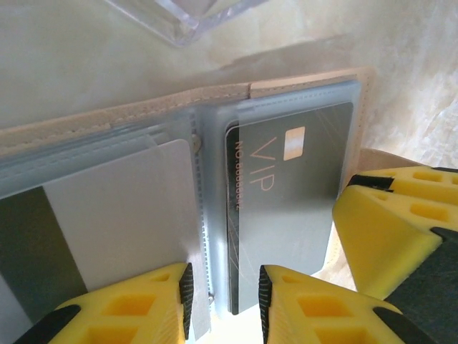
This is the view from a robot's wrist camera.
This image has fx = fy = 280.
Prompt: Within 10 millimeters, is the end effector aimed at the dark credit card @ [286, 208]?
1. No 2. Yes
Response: 1

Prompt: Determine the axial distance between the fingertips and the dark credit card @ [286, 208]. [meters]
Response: 0.020 meters

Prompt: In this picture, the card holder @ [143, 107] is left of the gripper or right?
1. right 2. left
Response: 2

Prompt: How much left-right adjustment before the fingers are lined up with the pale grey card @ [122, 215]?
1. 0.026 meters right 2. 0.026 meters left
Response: 2

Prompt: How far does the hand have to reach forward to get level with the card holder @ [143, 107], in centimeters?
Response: 0.6 centimeters

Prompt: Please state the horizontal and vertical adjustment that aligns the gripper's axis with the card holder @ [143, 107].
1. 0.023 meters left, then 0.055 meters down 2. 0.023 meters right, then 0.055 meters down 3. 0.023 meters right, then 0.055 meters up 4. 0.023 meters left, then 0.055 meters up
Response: 4

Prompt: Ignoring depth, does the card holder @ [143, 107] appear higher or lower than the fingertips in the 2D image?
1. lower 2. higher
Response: 2

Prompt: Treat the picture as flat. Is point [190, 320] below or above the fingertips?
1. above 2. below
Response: 2

